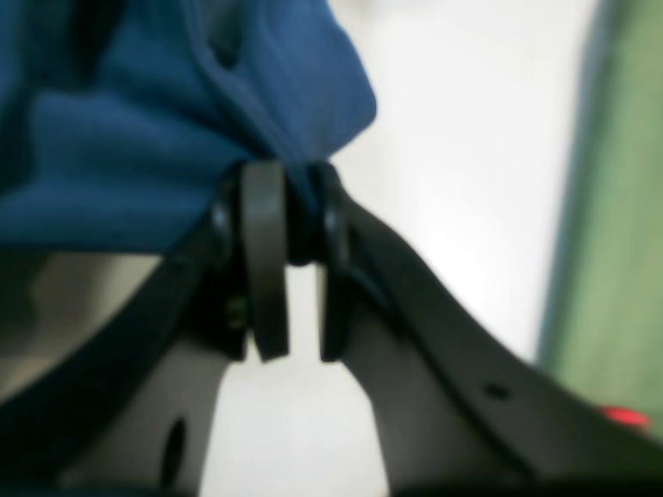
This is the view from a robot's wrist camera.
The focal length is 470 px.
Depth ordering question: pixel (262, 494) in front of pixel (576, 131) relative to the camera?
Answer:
yes
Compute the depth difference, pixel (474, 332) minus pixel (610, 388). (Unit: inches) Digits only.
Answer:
-6.9
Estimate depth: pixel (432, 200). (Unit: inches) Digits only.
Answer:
8.6
